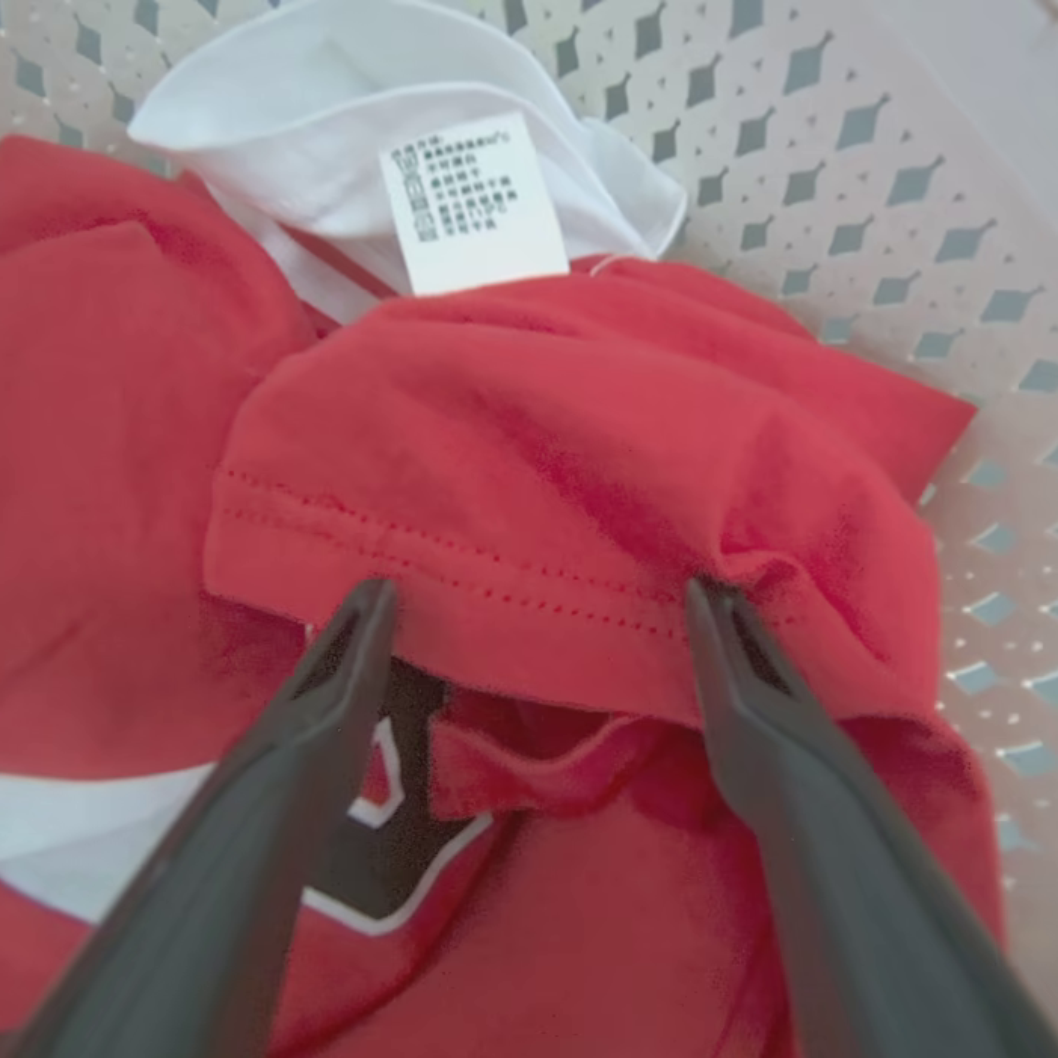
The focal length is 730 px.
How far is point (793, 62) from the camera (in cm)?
12.1
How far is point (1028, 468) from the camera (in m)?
0.13
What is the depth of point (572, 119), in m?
0.15
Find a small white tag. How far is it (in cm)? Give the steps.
Location: (474, 204)
Edge pixels: (395, 231), (546, 187)
Apparent size = sqrt((546 - 395)^2 + (231 - 187)^2) = 157 px
Physical size ≈ 2.9 cm
Depth = focal length * physical size / apparent size = 730 * 2.9 / 157 = 13.5 cm
